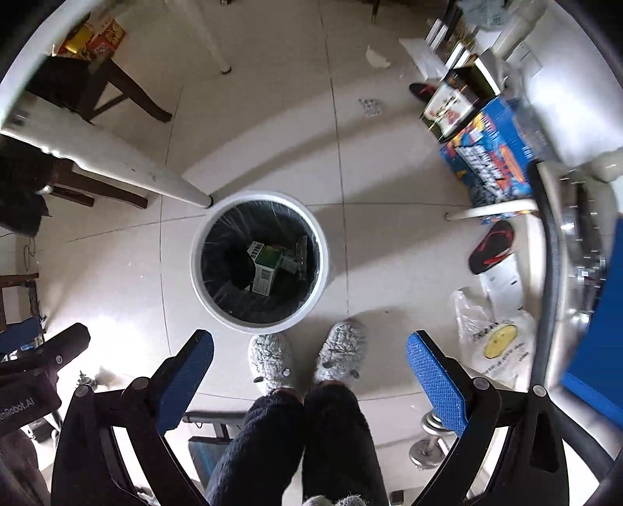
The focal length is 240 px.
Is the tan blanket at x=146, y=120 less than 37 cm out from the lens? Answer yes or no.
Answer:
There isn't a tan blanket in this view.
Give me the depth of the white table leg at x=155, y=179. In centimeters, please.
Answer:
Approximately 38.4 cm.
Which lies at a shorter distance from the camera: the plastic bag at x=495, y=343 or point x=472, y=115?
Answer:
Point x=472, y=115.
Give the pixel coordinates of a green-and-white carton.
Answer:
x=267, y=268
